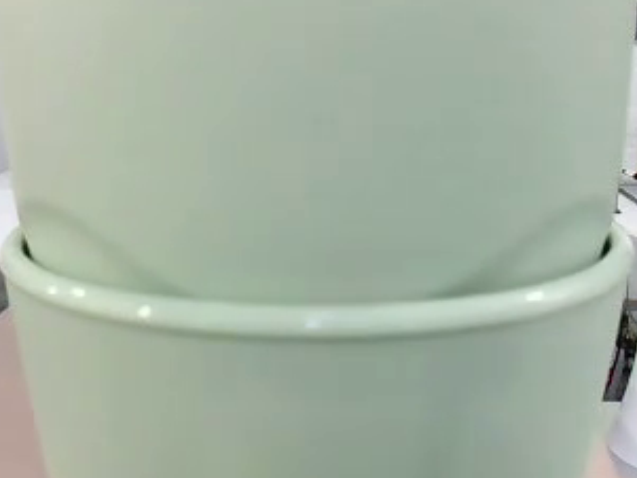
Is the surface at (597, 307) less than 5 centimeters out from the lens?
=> no
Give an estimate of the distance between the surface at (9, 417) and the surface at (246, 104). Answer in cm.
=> around 59.6 centimeters
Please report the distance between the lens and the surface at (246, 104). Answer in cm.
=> around 6.2 centimeters
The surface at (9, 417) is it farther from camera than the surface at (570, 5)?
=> yes
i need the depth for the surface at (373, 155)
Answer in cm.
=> around 6.4 centimeters
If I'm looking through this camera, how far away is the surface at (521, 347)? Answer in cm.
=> around 7.3 centimeters
